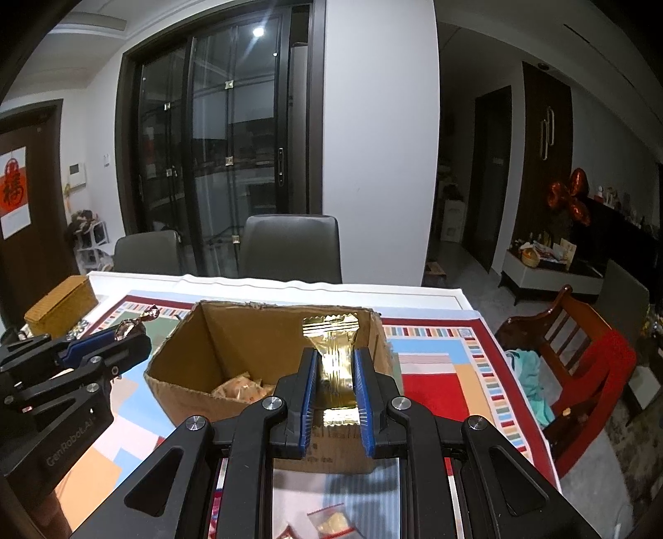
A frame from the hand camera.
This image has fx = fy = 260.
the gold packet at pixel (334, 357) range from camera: 0.118 metres.
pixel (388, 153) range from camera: 1.152 metres.
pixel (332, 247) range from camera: 0.905 metres.
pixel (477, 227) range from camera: 2.846 metres.
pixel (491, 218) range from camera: 2.450 metres.
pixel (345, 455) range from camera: 0.212 metres.
